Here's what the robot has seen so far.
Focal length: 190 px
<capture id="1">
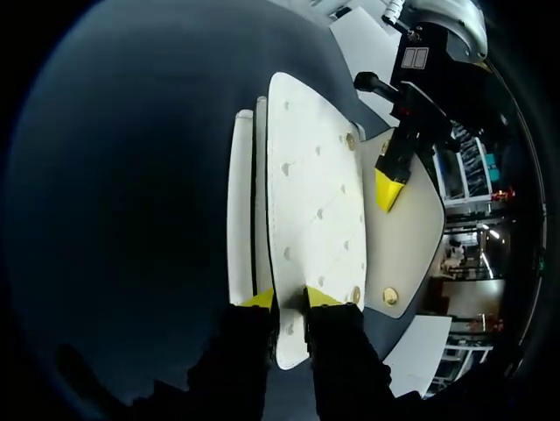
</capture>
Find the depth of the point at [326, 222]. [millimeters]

approximately 143 millimeters

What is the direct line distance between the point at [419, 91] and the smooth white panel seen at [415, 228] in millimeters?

approximately 111 millimeters

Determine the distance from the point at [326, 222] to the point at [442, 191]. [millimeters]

approximately 2469 millimeters

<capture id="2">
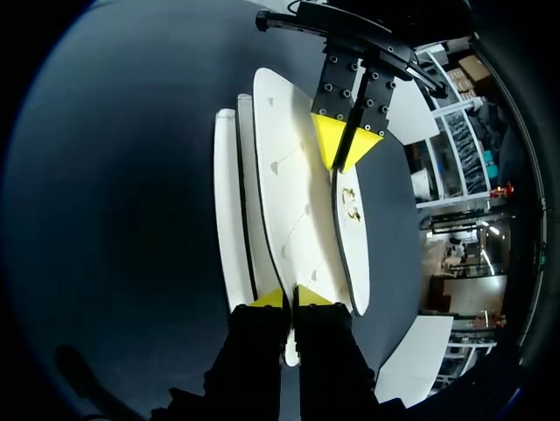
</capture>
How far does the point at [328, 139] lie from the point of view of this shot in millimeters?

approximately 136 millimeters

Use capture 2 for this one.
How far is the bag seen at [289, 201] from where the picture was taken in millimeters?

approximately 118 millimeters

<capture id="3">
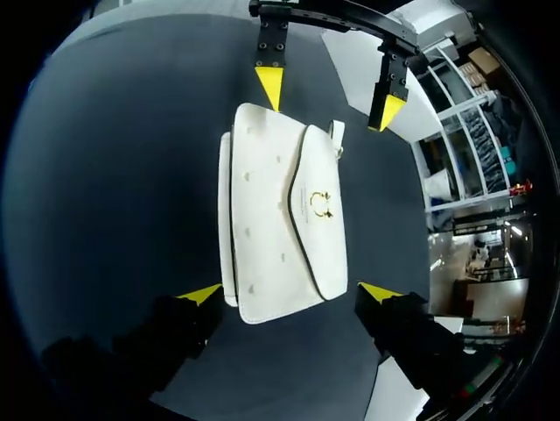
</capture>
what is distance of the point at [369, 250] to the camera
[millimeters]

approximately 298 millimeters

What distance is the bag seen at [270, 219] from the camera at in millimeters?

approximately 155 millimeters

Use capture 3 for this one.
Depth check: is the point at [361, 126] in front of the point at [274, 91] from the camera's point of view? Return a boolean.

false

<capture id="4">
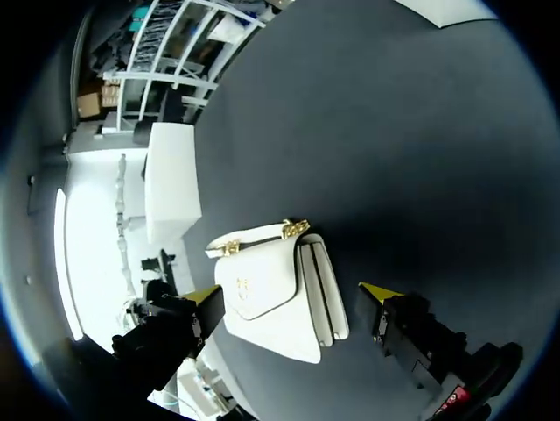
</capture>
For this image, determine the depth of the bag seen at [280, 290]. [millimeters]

approximately 172 millimeters

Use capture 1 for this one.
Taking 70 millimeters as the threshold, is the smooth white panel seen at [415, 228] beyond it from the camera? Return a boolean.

true

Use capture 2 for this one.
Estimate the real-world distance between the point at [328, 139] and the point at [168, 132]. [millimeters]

approximately 131 millimeters

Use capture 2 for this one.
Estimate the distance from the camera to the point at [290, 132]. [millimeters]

approximately 128 millimeters

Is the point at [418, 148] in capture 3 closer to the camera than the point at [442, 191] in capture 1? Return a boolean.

false

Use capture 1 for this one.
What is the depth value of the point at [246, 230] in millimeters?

approximately 138 millimeters

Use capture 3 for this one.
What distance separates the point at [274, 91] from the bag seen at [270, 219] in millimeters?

approximately 105 millimeters

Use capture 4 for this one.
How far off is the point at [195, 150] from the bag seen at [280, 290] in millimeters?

approximately 497 millimeters

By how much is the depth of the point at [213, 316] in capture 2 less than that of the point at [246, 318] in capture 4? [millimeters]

89 millimeters

